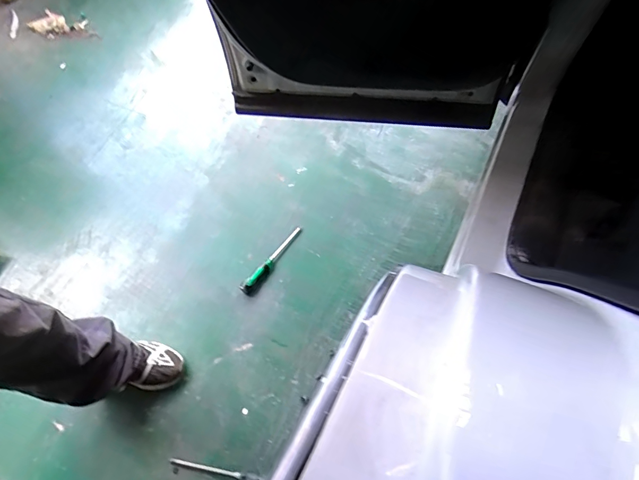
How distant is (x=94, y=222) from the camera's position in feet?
3.94

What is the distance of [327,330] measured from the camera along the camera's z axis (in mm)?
1101

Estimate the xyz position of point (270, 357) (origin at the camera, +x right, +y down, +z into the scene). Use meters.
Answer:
(-0.129, 0.312, 1.052)

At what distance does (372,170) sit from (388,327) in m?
1.14

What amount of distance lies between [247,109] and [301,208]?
381mm

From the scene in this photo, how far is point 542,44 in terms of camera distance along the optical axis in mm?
1107

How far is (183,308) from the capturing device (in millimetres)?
1111

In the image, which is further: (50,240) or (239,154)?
(239,154)

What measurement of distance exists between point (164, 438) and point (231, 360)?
0.23 metres

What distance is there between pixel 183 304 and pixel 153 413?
0.28 metres

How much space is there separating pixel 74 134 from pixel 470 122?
4.122ft

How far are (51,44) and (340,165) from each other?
122.7cm

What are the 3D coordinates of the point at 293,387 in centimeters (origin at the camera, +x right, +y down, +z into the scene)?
(-6.7, 37.6, 101.2)

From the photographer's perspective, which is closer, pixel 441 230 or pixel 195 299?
pixel 195 299

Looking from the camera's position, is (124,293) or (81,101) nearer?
(124,293)

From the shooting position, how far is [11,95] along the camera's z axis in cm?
140.3

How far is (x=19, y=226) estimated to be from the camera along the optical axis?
1.20 metres

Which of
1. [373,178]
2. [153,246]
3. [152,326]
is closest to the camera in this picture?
[152,326]

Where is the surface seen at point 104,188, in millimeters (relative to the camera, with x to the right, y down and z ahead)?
(-686, -164, 1267)

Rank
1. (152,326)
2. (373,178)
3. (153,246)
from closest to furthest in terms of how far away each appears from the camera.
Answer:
(152,326) < (153,246) < (373,178)

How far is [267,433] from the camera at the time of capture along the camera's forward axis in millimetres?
946

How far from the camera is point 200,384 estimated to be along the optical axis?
1008mm

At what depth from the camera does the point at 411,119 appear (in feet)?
3.32
